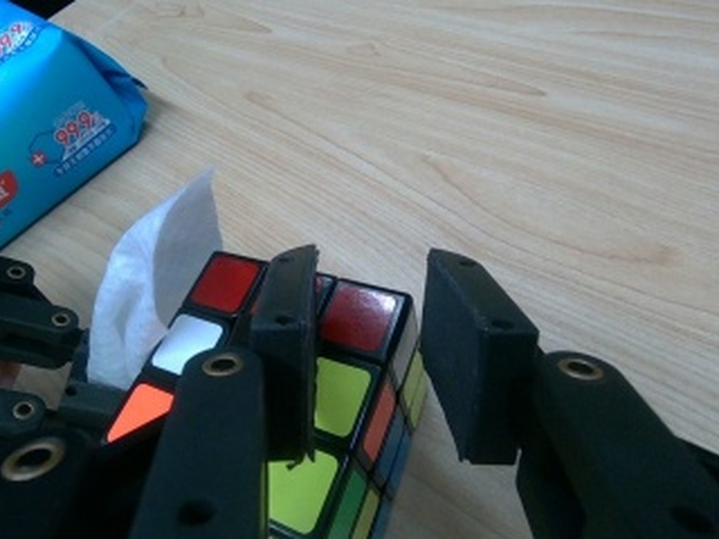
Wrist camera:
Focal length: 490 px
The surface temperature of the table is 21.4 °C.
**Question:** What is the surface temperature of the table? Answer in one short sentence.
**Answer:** The surface temperature of the table is 21.4 °C.

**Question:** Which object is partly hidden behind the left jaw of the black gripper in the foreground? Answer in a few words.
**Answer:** A multicoloured puzzle cube

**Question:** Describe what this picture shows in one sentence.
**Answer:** A black robot gripper is over a multicoloured puzzle cube on a light wood-grain table, with a white tissue-like sheet beside the cube and a blue packet at the upper left.

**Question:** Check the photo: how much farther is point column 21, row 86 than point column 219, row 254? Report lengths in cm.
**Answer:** About 9.1cm further away.

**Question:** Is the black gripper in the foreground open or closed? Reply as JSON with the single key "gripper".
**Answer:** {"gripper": "open"}

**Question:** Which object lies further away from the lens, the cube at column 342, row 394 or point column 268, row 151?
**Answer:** Point column 268, row 151, by depth.

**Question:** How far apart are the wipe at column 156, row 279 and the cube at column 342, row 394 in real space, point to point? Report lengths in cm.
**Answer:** Close to 4.7cm.

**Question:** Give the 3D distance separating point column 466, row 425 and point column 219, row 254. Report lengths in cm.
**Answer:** roughly 6.7cm

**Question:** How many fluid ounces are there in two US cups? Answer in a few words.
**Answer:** 16 US fluid ounces

